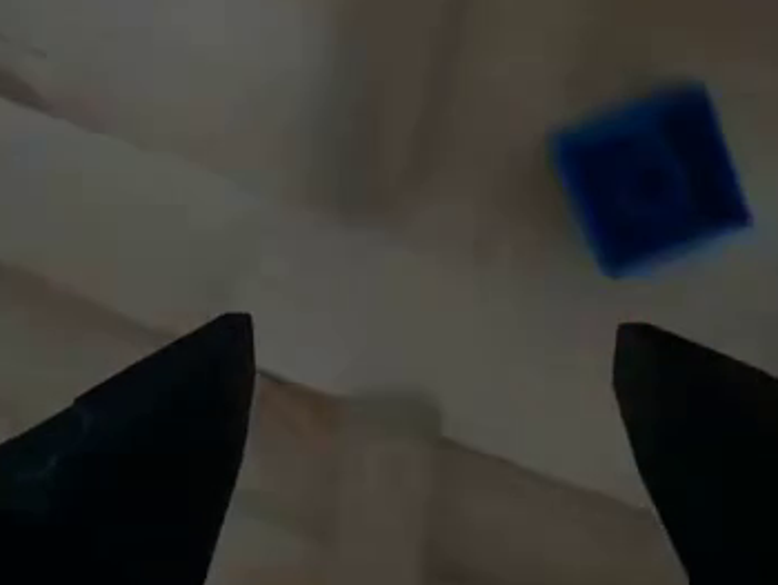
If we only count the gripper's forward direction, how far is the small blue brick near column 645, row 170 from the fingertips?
About 0.047 metres, forward only.
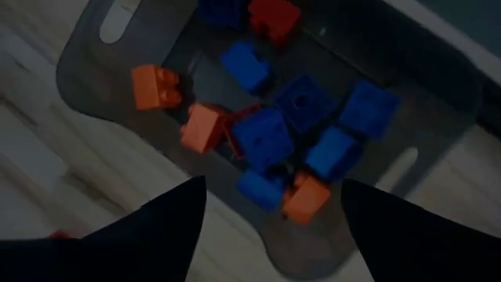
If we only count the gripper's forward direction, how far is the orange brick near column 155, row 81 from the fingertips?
About 0.096 metres, forward only.
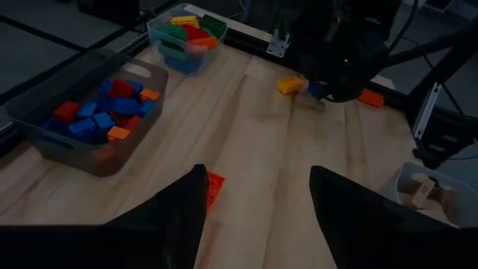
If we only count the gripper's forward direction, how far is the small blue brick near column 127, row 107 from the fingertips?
About 0.298 metres, forward only.
